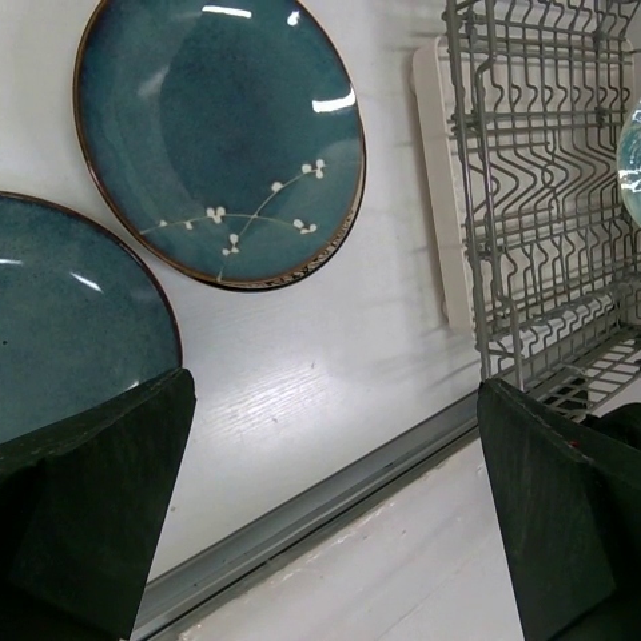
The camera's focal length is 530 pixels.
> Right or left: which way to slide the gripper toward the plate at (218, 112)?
The answer is left.
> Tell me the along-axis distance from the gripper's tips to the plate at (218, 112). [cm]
Estimated 26.8 centimeters.
